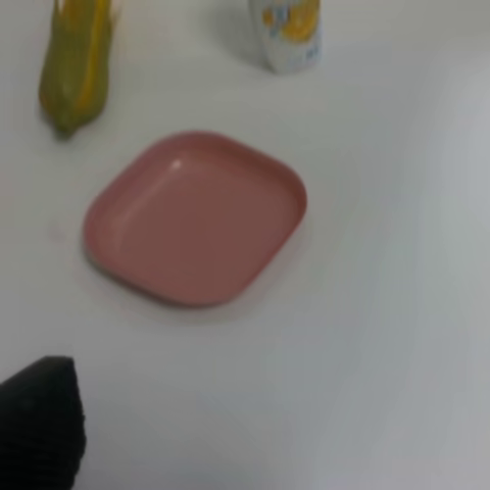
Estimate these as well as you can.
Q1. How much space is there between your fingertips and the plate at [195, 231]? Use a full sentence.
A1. From the fingertips, the distance to the plate at [195, 231] comes to 34.3 centimeters.

